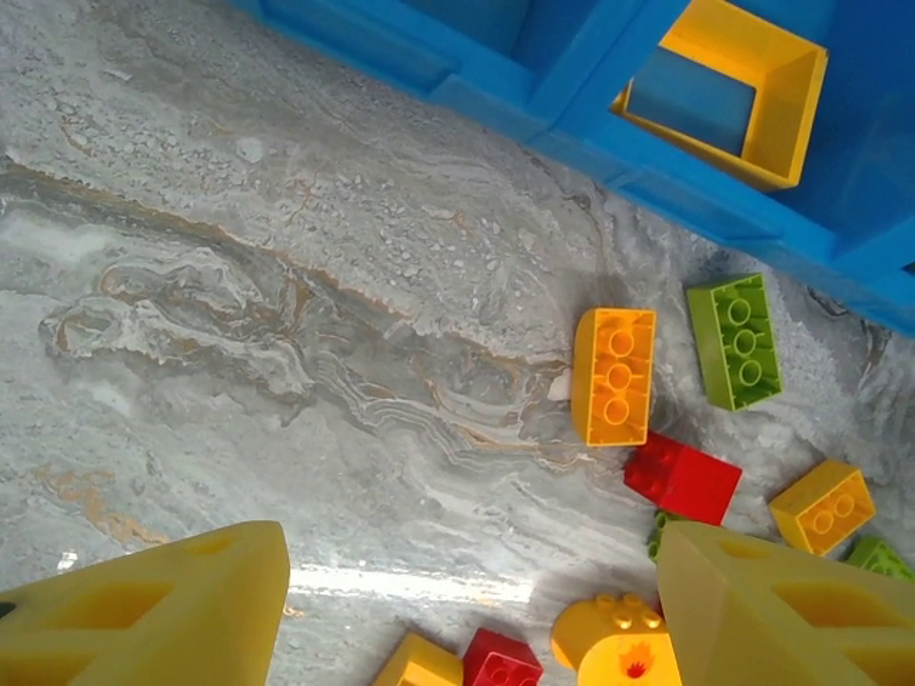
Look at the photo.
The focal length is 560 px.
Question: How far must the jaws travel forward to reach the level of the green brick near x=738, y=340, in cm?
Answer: 19.1 cm.

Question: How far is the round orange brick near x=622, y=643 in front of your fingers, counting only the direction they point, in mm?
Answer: 109 mm.

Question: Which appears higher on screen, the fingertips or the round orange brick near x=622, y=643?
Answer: The fingertips.

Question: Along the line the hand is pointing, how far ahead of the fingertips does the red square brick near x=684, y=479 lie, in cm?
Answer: 14.3 cm.

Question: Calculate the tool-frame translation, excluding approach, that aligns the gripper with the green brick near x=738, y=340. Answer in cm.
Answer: Right: 13.6 cm, down: 5.0 cm.

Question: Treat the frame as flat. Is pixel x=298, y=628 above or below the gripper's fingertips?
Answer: Below.

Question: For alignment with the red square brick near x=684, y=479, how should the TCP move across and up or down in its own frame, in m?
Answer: Right: 0.101 m, down: 0.100 m.

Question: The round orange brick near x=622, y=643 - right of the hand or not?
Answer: Yes.

